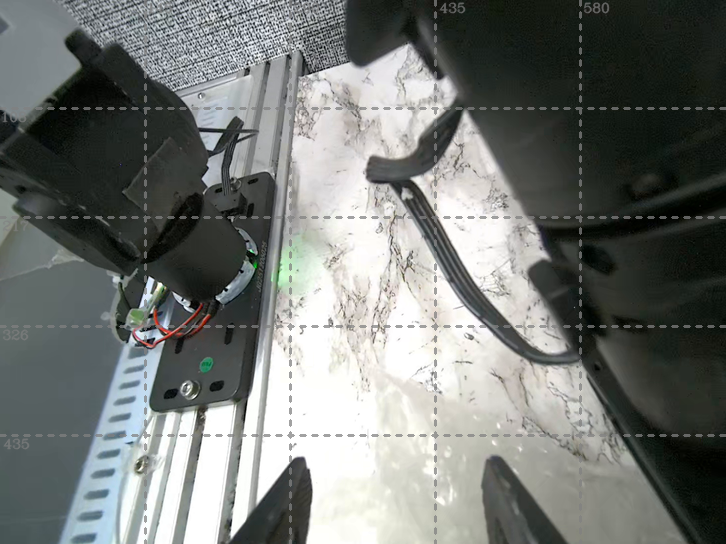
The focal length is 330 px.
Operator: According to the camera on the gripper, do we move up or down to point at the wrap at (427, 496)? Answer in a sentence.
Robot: To aim directly at the wrap at (427, 496), the end effector must shift, in its own camera frame, down.
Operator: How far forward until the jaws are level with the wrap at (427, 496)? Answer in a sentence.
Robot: Along the gripper's pointing direction, the wrap at (427, 496) lies ahead of the fingertips by 2.0 inches.
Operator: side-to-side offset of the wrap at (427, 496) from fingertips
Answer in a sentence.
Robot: The left/right gap between the gripper fingers and the wrap at (427, 496) measures 0.6 inches right.
